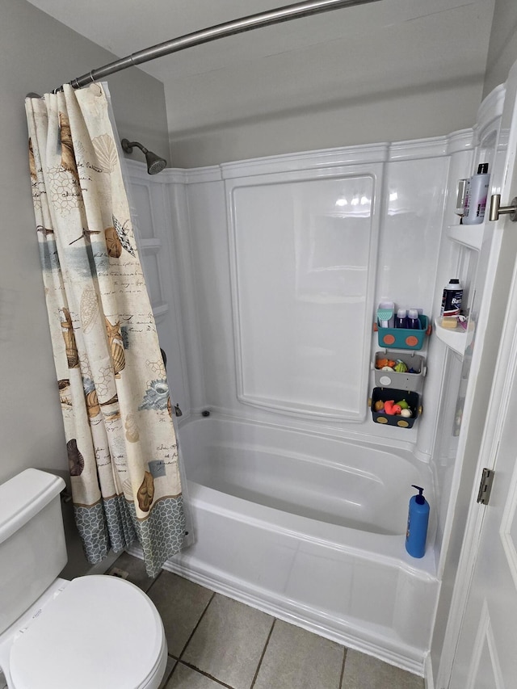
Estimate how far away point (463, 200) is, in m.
1.352
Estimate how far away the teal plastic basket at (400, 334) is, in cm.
171.3
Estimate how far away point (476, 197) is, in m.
1.147
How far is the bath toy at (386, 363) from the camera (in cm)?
183.0
